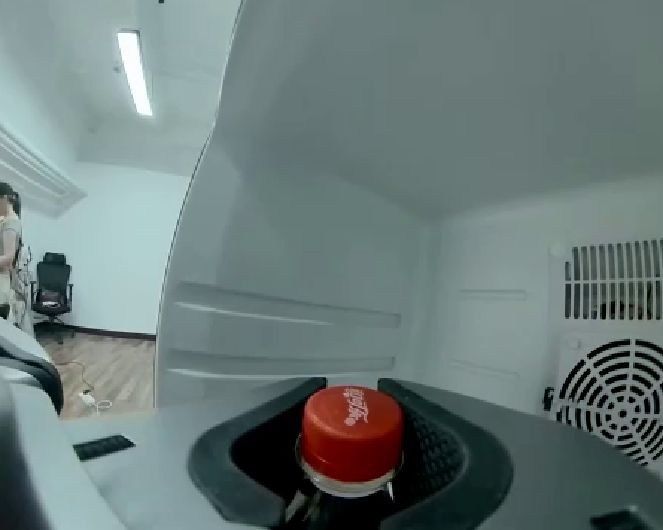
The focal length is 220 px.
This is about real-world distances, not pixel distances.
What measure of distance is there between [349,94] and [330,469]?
0.496 feet

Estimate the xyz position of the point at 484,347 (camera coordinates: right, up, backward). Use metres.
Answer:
(0.120, -0.066, -0.148)

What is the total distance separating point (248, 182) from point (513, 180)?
0.173 meters

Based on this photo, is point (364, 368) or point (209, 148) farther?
point (364, 368)

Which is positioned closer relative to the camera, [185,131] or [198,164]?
[198,164]

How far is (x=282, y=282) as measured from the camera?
0.148 m

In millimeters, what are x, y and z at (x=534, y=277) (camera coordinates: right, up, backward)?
(144, -9, -124)

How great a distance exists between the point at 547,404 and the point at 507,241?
4.86 inches

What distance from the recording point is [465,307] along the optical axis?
6.70 inches

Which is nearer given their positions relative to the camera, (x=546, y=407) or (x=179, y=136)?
(x=546, y=407)

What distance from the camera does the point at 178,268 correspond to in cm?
12.3

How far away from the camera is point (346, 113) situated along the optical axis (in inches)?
4.05

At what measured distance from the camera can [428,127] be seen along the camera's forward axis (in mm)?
99

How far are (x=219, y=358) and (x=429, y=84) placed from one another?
0.599 feet

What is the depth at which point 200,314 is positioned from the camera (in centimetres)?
12.6

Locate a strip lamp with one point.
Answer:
[136,72]

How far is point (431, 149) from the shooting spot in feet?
0.368

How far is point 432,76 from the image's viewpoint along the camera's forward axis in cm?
7.2
